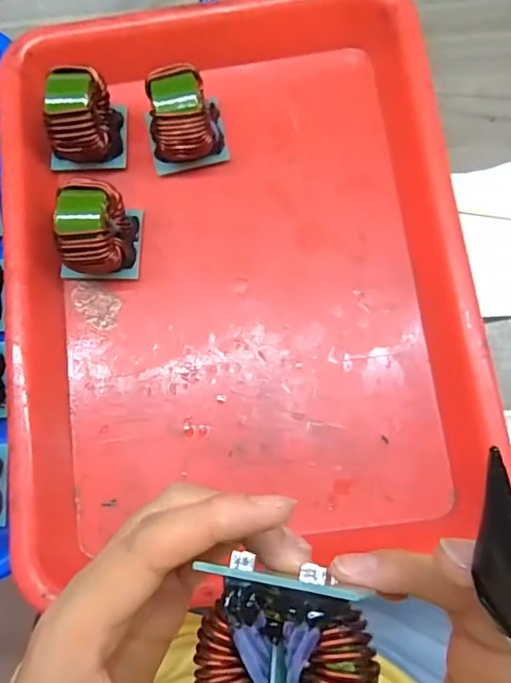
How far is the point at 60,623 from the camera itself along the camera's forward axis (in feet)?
0.481

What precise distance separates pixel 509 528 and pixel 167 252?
0.260 m

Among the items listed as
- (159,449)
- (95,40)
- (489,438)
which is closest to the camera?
(489,438)

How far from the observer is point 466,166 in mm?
335

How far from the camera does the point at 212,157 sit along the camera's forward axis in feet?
1.107

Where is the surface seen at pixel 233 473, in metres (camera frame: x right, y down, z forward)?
(-0.013, 0.074, 0.295)

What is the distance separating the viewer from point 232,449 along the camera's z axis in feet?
0.976

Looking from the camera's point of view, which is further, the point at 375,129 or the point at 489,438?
the point at 375,129

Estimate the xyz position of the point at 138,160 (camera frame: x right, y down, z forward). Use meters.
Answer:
(-0.075, -0.115, 0.342)

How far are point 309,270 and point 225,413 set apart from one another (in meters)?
0.099

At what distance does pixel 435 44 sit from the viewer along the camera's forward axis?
0.349m

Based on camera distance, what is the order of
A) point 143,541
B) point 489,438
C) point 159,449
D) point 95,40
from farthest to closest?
point 95,40 → point 159,449 → point 489,438 → point 143,541

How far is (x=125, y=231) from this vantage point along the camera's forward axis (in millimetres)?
315

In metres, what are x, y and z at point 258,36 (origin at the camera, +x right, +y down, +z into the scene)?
(0.002, -0.193, 0.342)

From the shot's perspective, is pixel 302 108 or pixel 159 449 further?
pixel 302 108

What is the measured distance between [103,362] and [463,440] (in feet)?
0.674

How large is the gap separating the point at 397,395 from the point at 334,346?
4.5 cm

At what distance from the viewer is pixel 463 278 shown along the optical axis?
0.279m

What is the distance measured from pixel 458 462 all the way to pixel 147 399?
175mm

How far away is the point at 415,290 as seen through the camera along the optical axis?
1.011 ft

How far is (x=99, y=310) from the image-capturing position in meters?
0.320

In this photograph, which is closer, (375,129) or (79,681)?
(79,681)

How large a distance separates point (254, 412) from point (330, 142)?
17.4 centimetres
